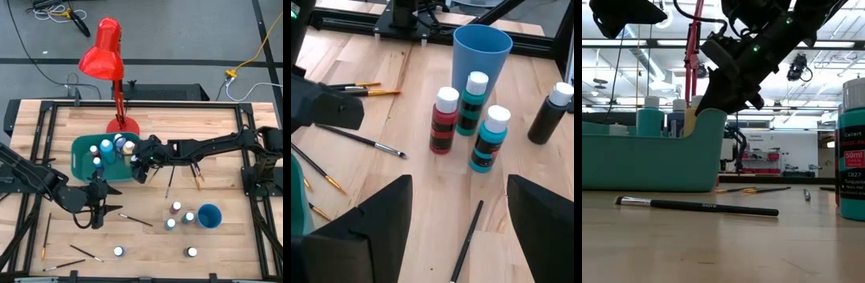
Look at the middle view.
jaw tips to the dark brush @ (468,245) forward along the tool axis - 0.135 m
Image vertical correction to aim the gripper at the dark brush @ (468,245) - down
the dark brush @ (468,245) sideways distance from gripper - right: 0.024 m
